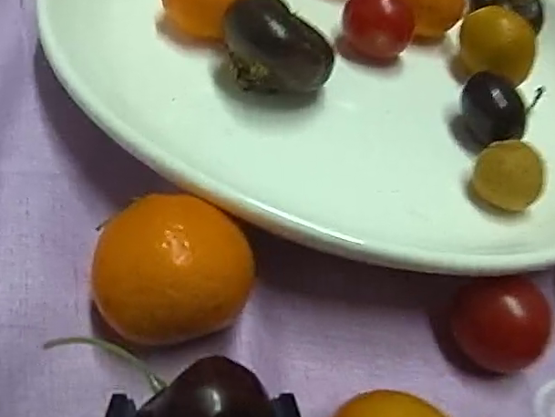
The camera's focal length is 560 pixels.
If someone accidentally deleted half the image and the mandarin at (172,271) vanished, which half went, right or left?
left

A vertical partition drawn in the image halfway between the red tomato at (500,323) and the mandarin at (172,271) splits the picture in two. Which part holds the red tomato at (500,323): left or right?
right

